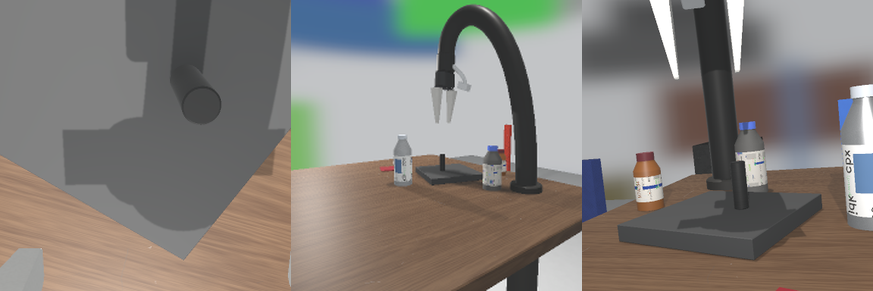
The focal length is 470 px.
I'd like to know the distance between the cylinder seen at <194, 94> and the box seen at <122, 43>. 7.2 centimeters
Which is at a greater distance from the camera, the cylinder seen at <194, 94> or the box seen at <122, 43>? the box
I'd like the distance from the camera to the spot at pixel <240, 280>. 36.6 centimeters
how much further back is the spot at pixel <277, 276> compared to the spot at pixel <58, 112> 7.4 centimeters
The spot at pixel <58, 112> and the spot at pixel <102, 183>: distance? 5.5 centimeters
From the camera, how far is the spot at pixel <2, 64>? 28.1 centimeters
Can you measure the spot at pixel <2, 64> to the spot at pixel <277, 276>? 25.3 centimeters
